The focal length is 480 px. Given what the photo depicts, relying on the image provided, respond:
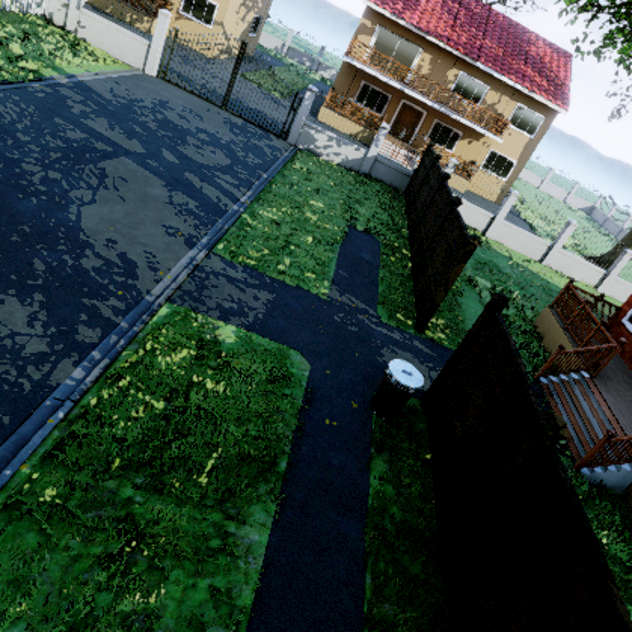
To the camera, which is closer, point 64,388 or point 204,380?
point 64,388

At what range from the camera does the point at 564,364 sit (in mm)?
12360

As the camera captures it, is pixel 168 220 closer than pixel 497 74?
Yes

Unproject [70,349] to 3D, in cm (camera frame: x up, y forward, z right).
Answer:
(-43, 711, -337)

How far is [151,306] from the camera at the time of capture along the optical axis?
8437 millimetres

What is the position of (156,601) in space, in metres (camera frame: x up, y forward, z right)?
(-2.71, 4.95, -1.49)

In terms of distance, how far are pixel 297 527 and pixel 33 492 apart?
2.88 m

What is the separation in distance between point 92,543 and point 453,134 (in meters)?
29.5

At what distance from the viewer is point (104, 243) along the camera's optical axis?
9410 mm

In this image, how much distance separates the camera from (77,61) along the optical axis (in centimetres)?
1763

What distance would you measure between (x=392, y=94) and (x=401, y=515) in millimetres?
27197

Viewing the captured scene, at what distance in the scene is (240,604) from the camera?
5.17 metres

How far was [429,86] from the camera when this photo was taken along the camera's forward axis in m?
25.2

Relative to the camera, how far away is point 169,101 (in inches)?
719

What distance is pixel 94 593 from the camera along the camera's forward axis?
190 inches

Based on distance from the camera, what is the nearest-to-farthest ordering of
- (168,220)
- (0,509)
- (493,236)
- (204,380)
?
(0,509)
(204,380)
(168,220)
(493,236)

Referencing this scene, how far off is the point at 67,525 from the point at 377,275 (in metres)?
9.50

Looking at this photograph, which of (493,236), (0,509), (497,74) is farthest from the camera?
(497,74)

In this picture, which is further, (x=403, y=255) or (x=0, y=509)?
(x=403, y=255)

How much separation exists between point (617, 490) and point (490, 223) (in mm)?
14594

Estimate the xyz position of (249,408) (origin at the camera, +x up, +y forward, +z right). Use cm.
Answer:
(-134, 737, -94)

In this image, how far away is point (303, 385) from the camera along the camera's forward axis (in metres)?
8.23

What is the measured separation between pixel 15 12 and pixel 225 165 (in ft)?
34.4
